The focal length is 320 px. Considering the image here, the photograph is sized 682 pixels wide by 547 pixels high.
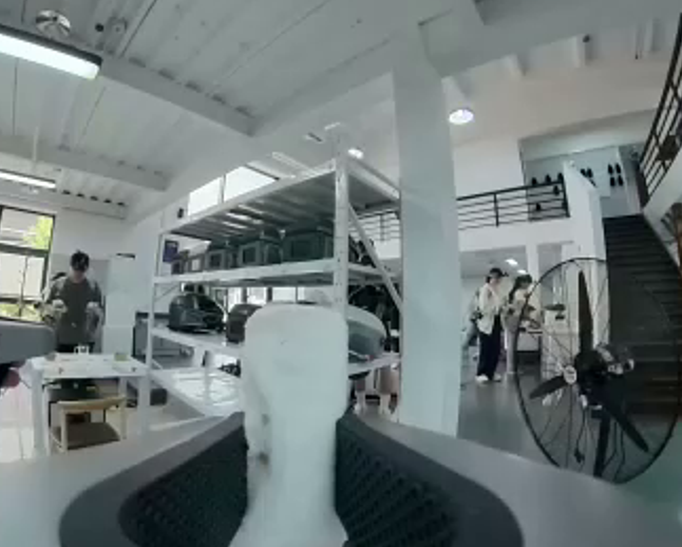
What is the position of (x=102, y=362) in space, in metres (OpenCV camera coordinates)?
(-1.700, 0.660, 1.888)

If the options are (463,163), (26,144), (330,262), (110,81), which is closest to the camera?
(330,262)

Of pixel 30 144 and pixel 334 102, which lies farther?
pixel 30 144

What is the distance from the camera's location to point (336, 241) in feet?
3.926

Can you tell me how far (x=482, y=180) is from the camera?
6224mm

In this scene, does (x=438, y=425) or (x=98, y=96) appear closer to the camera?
(x=438, y=425)

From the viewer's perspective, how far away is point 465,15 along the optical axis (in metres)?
1.255

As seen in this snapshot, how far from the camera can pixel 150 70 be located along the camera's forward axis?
174.0 cm

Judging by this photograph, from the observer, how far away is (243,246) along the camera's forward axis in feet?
5.493

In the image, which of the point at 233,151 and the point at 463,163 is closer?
the point at 233,151

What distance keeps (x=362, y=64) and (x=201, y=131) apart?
167.9cm

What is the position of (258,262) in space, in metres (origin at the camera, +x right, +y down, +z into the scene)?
(-0.418, -0.053, 1.579)

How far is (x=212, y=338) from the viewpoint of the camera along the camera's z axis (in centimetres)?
183.3

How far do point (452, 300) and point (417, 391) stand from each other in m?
0.443

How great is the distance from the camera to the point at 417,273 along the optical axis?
1460mm

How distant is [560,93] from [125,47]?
6.602 metres

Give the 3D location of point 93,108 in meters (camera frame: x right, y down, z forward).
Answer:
(-2.068, -1.406, 2.038)

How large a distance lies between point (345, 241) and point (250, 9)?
4.658ft

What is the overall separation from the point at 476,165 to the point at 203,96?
5767 millimetres

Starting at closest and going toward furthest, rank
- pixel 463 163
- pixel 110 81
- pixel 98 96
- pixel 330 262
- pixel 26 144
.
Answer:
pixel 330 262
pixel 110 81
pixel 98 96
pixel 26 144
pixel 463 163

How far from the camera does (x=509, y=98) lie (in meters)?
5.350

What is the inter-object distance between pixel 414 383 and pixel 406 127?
4.106 feet

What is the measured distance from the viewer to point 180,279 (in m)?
1.976
